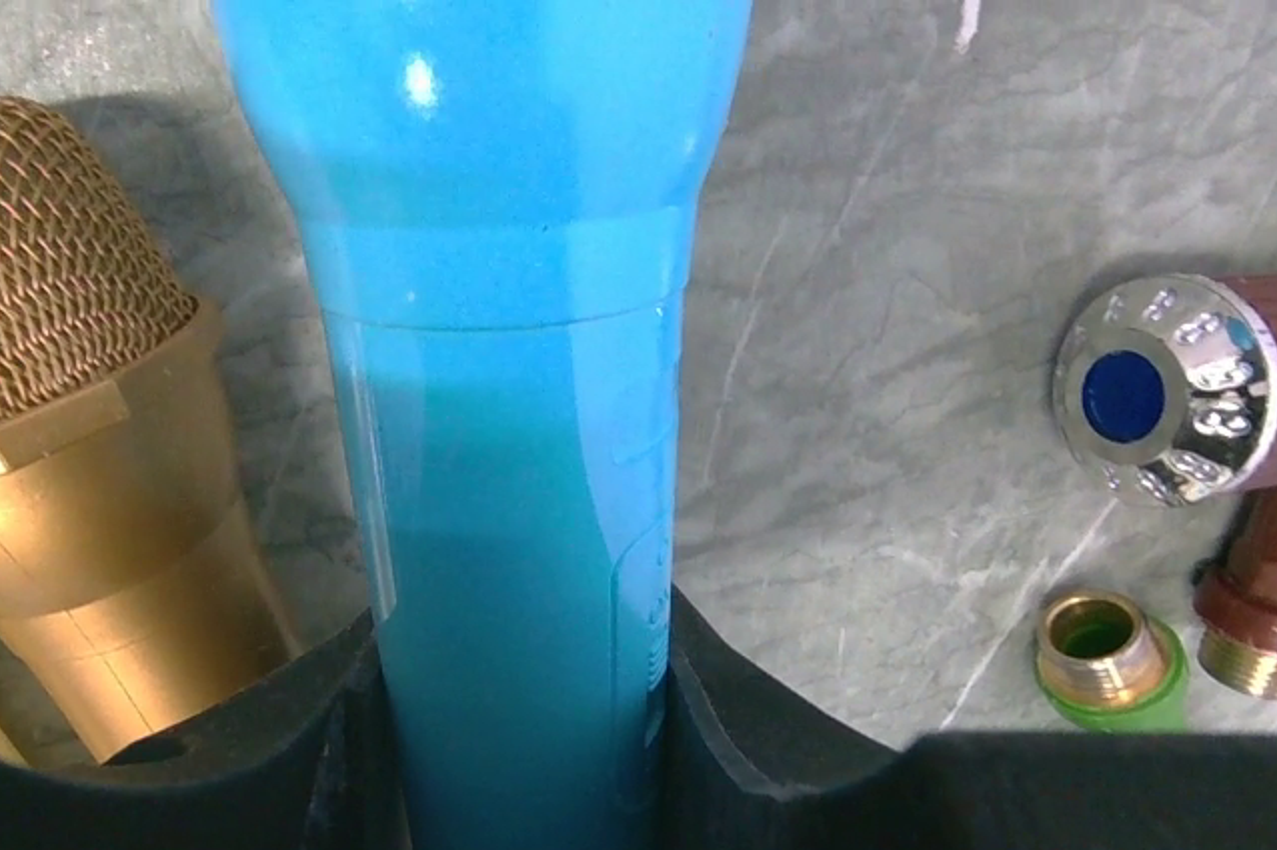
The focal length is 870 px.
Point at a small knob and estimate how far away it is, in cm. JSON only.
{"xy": [1215, 371], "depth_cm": 13.0}
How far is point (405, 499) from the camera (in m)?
0.081
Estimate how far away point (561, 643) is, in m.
0.085
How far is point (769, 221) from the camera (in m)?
0.142
